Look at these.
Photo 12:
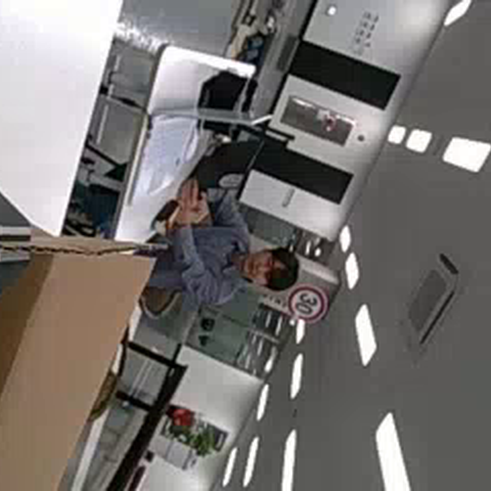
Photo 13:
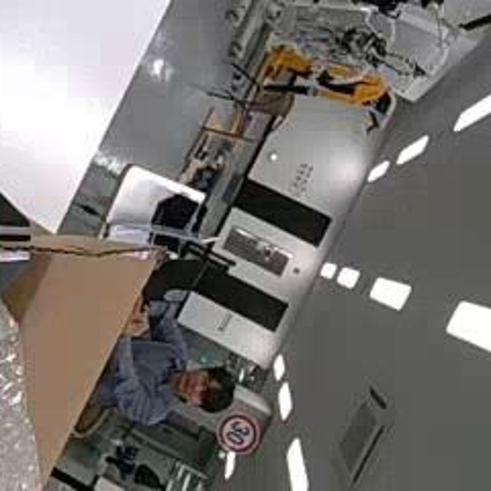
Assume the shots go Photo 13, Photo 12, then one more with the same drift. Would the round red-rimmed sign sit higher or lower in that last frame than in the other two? Higher
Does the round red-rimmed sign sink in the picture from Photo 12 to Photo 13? Yes
